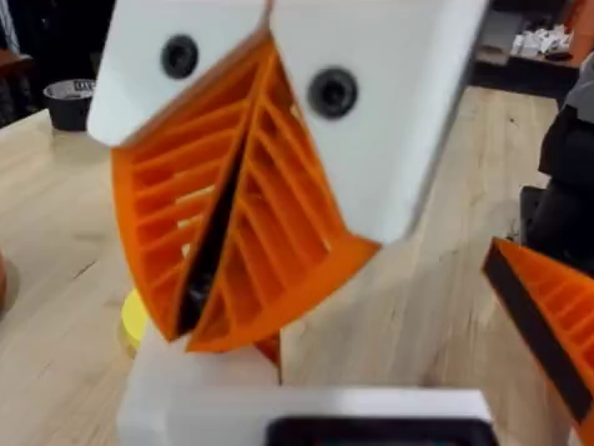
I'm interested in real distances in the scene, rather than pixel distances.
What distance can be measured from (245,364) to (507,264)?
118mm

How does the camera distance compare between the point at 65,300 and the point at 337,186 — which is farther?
the point at 65,300

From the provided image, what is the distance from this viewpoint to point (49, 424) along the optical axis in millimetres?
290

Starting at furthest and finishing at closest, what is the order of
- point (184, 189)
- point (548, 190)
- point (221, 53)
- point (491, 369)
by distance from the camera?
1. point (548, 190)
2. point (491, 369)
3. point (184, 189)
4. point (221, 53)

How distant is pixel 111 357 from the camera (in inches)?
13.27

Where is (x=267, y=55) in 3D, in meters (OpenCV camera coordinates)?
(-0.008, -0.045, 0.123)

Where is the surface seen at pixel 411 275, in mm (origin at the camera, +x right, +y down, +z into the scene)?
(108, 50, 435)

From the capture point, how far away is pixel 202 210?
0.143m

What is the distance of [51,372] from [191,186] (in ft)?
0.849

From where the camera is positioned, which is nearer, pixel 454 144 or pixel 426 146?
pixel 426 146

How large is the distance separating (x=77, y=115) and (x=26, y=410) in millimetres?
462

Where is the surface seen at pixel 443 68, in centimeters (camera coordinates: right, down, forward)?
(3.1, -3.3, 9.9)

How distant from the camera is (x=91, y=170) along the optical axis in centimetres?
56.5

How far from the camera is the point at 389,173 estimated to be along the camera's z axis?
10.7 centimetres

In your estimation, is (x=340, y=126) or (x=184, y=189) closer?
(x=340, y=126)

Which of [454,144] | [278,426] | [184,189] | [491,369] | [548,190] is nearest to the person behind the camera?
[278,426]

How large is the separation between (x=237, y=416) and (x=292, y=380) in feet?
0.724

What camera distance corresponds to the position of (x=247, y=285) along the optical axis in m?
0.139

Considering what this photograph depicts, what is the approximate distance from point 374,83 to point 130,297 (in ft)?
1.039

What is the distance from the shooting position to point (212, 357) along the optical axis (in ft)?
0.481

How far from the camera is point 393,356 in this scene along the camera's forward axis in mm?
355

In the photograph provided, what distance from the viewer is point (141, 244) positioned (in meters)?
0.145

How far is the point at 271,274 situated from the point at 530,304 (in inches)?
4.86
